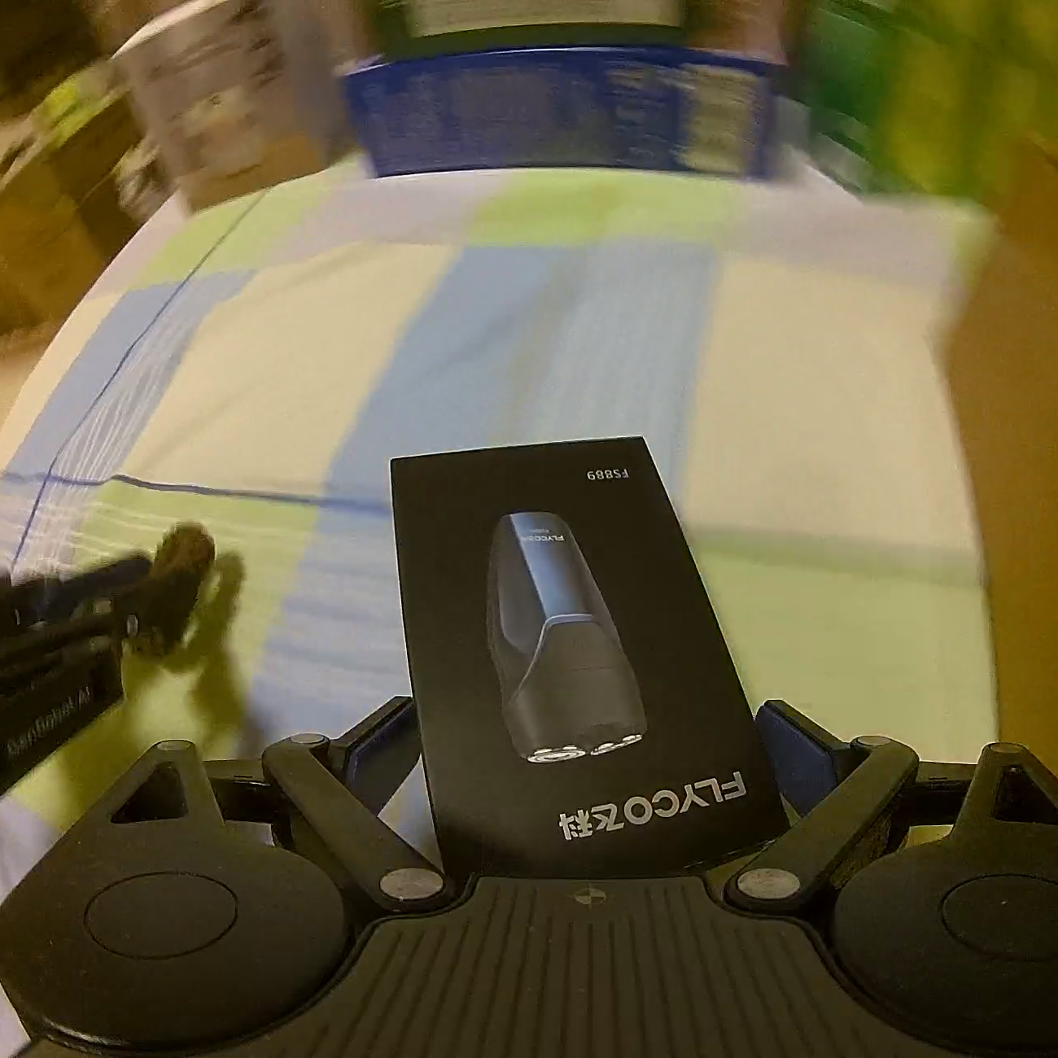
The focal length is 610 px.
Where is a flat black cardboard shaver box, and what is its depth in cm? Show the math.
Location: (583, 652)
Endpoints: (412, 685), (721, 636)
Apparent size = √((721 − 412)² + (685 − 636)²) = 313 px
Actual size ≈ 6.7 cm
Distance from the camera = focal length × actual size ÷ apparent size = 610 × 6.7 ÷ 313 = 13.1 cm
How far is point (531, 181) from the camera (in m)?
0.334
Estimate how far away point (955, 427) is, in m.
0.237
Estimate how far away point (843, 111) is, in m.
0.285
